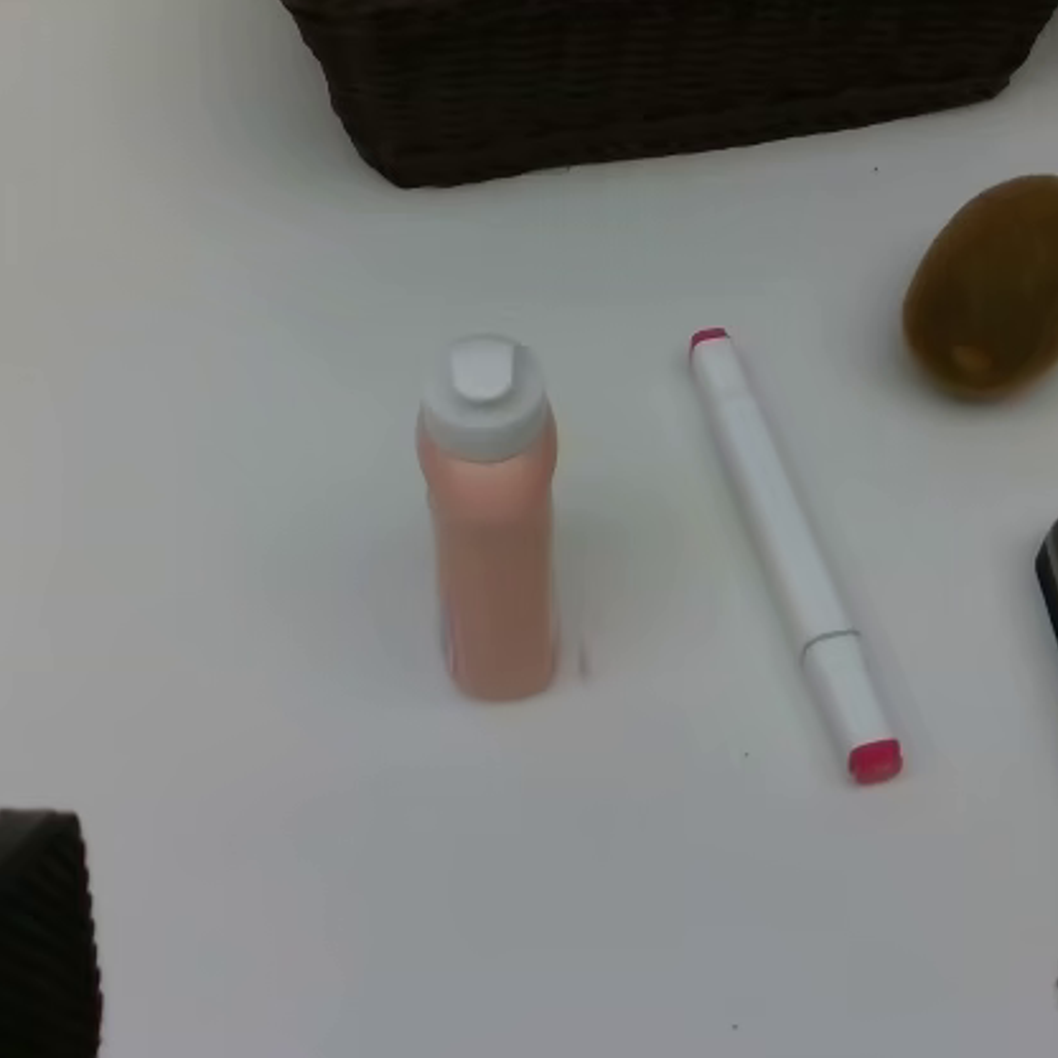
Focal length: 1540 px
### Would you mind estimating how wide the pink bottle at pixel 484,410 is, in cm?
2.8 cm.

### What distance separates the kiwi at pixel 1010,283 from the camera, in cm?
46.2 cm.

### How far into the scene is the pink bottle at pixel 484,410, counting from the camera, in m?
0.346 m.

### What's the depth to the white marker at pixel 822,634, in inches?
16.8 in.

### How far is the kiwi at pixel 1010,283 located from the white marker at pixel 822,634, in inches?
4.9 in.

